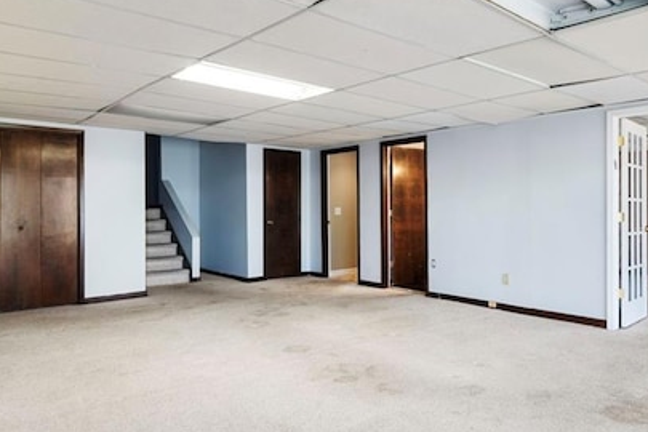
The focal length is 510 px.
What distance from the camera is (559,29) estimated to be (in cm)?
266

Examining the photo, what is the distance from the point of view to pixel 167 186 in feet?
29.9

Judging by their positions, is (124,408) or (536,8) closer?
(536,8)

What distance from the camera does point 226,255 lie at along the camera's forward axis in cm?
854

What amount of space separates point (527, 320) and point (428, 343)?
141cm

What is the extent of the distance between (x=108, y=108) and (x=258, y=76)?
6.53ft

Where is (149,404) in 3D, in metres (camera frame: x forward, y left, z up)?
(3.07, 1.02, -1.11)

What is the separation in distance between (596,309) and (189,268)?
5798 millimetres

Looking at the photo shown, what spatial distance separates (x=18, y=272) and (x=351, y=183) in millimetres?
5047

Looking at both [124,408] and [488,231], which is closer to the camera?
[124,408]

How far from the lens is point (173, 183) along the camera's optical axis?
9484 mm

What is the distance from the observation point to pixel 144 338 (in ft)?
15.0

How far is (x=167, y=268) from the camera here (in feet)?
26.3

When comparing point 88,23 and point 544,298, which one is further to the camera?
point 544,298

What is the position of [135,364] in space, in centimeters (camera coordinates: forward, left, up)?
(385, 139, -110)

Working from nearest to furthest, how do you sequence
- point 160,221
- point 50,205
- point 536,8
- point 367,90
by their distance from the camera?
point 536,8
point 367,90
point 50,205
point 160,221

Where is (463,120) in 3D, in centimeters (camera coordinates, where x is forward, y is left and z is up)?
(548, -154, 105)

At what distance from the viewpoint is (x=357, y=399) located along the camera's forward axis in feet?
10.0

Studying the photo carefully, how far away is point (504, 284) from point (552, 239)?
76 centimetres

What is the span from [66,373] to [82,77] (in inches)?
83.4

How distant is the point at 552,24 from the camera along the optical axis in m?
2.65

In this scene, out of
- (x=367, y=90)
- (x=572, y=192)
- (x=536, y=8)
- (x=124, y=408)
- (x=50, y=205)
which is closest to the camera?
(x=536, y=8)

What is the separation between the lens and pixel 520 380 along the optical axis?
131 inches
